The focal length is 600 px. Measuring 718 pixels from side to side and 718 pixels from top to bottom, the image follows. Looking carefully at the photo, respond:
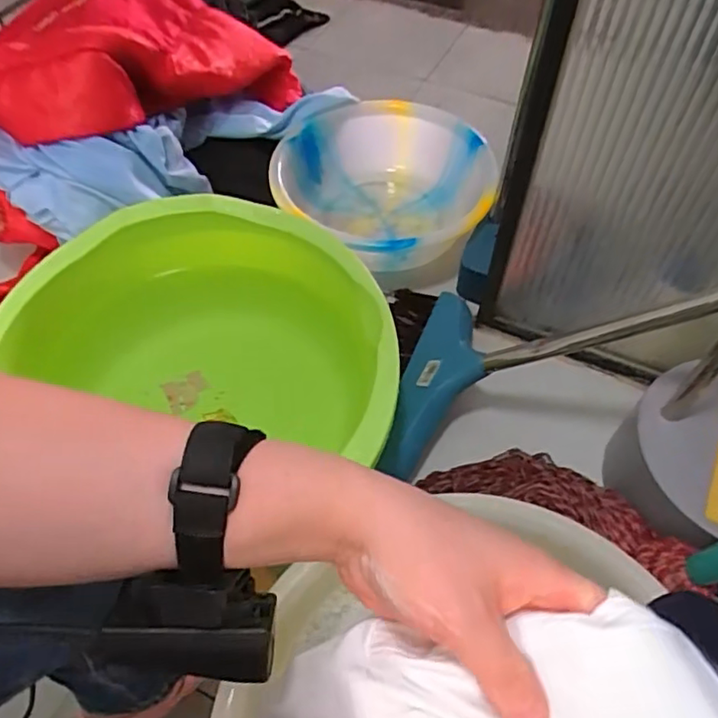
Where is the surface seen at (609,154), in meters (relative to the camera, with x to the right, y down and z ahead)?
(0.273, -0.223, 0.654)

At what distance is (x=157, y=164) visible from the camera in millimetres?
831

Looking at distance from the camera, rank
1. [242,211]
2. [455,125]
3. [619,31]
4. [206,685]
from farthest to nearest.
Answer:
[455,125], [242,211], [206,685], [619,31]

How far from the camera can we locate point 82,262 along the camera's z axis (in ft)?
2.57

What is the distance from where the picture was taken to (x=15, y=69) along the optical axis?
739mm

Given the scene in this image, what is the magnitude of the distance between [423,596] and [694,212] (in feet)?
1.97

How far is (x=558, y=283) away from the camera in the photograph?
0.80 meters

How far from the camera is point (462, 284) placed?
0.94 metres

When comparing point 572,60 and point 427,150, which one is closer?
point 572,60

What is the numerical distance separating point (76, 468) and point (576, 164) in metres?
0.63

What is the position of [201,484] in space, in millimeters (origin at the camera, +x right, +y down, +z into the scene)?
(-65, 51, 246)

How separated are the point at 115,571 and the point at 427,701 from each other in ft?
0.46

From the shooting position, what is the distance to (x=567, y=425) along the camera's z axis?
82.2cm

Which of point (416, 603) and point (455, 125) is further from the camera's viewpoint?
point (455, 125)

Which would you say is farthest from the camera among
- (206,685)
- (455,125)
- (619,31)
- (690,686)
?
(455,125)

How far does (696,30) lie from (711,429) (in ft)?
1.33

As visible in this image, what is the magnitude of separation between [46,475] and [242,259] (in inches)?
23.04

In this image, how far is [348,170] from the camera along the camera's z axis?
1090 mm

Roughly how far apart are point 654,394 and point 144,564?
2.056 ft

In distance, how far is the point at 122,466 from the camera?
24.5cm

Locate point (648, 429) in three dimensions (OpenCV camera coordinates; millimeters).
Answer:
(331, 80, 684)

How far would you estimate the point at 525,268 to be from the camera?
0.82 meters

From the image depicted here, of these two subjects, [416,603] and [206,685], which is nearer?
[416,603]
